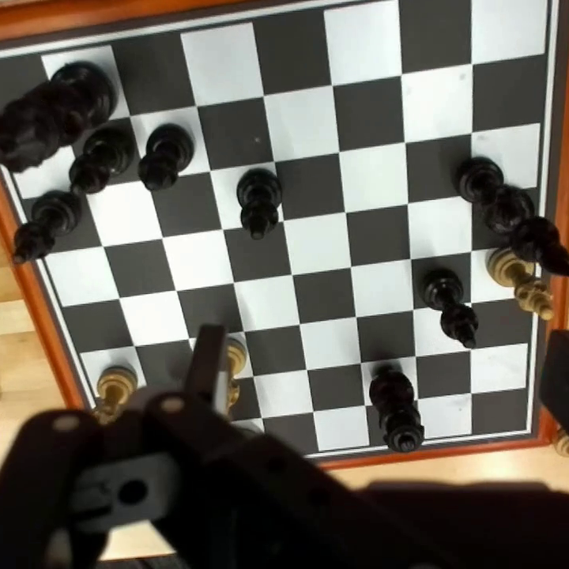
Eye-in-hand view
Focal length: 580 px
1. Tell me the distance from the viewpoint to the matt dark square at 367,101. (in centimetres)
about 33.6 centimetres
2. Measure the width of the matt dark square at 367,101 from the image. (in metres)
about 0.039 metres
